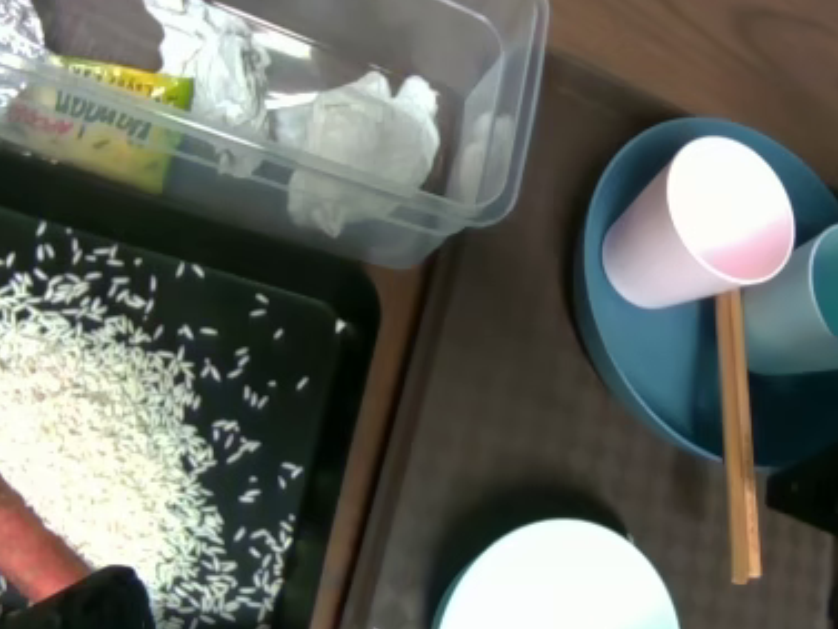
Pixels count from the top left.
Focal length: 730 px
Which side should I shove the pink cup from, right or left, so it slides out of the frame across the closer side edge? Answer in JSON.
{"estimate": "left"}
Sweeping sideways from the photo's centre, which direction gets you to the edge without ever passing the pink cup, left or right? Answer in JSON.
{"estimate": "left"}
